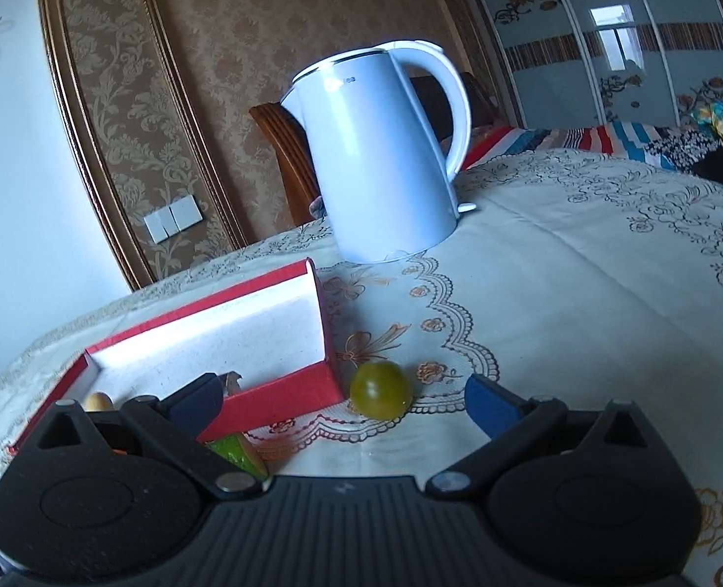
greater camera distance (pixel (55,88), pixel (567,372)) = Pixel (55,88).
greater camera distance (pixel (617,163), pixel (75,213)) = Pixel (75,213).
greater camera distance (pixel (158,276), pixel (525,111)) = Pixel (525,111).
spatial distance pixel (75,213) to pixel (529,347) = 113 cm.
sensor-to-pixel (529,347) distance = 21 cm.
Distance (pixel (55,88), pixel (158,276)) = 69 cm.
